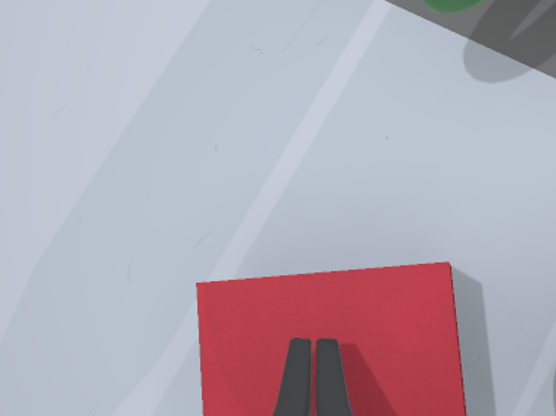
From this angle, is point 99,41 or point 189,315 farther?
point 99,41

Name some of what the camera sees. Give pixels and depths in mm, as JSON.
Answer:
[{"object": "block", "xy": [378, 357], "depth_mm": 140}]

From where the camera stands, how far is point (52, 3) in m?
0.221

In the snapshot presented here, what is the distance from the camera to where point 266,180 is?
0.619 feet

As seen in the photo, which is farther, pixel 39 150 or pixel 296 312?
pixel 39 150

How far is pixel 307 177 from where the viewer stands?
0.185 metres

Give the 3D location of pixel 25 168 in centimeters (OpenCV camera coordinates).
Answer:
(-8.9, -1.4, 21.6)

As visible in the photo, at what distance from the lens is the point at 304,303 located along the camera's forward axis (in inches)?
5.79

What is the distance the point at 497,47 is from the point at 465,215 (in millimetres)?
50

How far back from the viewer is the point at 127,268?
0.199 m

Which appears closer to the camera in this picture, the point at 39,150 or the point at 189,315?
the point at 189,315

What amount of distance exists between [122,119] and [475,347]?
0.442 feet

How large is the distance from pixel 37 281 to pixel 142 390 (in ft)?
0.177

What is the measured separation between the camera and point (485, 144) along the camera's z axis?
0.170 metres

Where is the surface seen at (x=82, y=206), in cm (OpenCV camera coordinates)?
(-6.7, 0.0, 20.7)

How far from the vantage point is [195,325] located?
190mm

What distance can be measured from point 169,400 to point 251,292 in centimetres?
6.1

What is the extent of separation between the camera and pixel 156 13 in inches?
8.19
